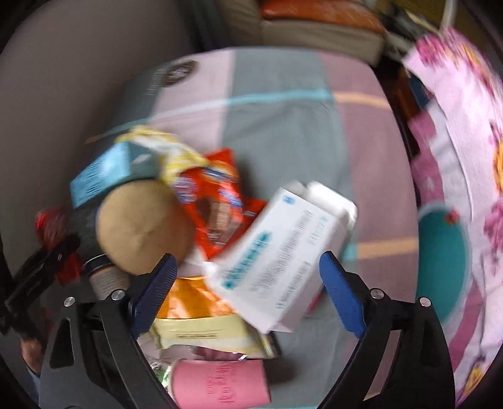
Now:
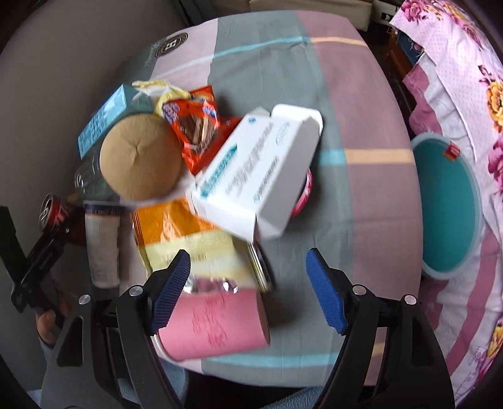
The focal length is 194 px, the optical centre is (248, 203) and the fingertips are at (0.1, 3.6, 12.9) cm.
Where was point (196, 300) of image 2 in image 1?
[209, 367]
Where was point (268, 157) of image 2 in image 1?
[298, 260]
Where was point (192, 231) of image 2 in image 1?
[204, 314]
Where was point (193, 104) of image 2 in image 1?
[208, 182]
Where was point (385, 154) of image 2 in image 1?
[396, 245]
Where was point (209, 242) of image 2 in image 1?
[221, 324]
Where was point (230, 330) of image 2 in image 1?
[238, 392]
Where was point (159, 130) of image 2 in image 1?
[166, 207]
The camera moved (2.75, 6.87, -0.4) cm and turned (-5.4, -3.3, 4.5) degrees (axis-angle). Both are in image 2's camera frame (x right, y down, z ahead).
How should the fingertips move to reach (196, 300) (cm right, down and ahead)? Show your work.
In image 1: (209, 367)
Lens distortion: too large to triangulate
Depth ~ 13.2 cm
Right of the camera ~ -4.0 cm
Down from the camera ~ 7.5 cm
From the fingertips = (right, down, depth) - fingertips = (-4.0, 7.5, 13.2) - (0.1, 3.6, 12.9) = (-4.1, 3.9, 0.3) cm
Between the fingers? no
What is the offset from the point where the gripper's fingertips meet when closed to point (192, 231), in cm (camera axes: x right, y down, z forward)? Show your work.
In image 1: (204, 314)
Lens distortion: too large to triangulate
Depth ~ 16.5 cm
Right of the camera ~ -4.9 cm
Down from the camera ~ 2.5 cm
From the fingertips = (right, down, depth) - fingertips = (-4.9, 2.5, 16.5) - (0.1, 3.6, 12.9) = (-5.0, -1.1, 3.6) cm
Between the fingers? no
